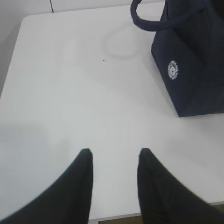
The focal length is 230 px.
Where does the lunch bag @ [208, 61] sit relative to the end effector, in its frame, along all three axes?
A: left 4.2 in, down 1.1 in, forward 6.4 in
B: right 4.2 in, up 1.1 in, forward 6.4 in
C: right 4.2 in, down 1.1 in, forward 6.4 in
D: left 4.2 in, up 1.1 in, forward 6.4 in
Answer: B
